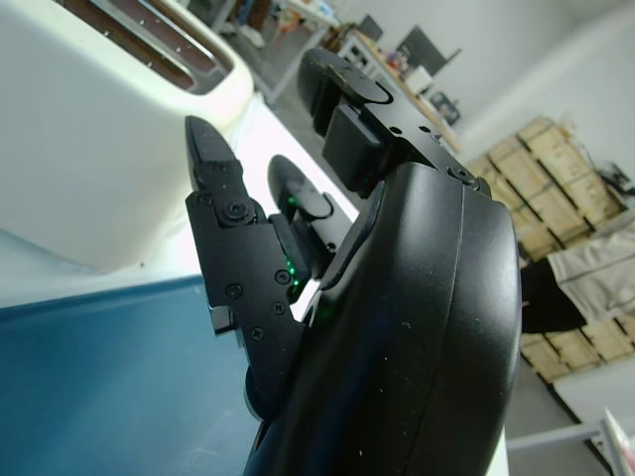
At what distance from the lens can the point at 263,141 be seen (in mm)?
513

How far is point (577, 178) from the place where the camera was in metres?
2.470

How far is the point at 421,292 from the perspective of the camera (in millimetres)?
58

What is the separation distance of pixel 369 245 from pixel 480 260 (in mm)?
24

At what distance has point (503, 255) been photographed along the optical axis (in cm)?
6.7

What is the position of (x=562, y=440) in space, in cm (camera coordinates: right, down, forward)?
(108.7, 88.9, 124.3)

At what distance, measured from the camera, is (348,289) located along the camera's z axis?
0.062m

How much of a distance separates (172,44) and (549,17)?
3.955m

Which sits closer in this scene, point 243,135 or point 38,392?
point 38,392

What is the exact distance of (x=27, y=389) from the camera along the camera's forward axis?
16.9cm

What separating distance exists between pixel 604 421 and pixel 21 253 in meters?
1.875

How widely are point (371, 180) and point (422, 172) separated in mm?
25

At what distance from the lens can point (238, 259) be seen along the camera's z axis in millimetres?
76

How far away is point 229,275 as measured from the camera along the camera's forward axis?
74 mm

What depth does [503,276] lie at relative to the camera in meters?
0.064

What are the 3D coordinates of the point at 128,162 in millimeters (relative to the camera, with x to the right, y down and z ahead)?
(-96, -38, 159)

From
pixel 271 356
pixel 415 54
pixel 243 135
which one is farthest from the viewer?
pixel 415 54

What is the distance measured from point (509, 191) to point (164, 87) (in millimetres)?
3243

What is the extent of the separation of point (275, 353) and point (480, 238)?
5.3 centimetres

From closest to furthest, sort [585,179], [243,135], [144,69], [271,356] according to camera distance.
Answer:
[271,356]
[144,69]
[243,135]
[585,179]

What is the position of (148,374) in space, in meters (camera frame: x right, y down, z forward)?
(-0.116, 0.101, 0.216)

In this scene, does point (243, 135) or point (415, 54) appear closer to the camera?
point (243, 135)

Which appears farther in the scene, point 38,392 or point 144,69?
point 38,392
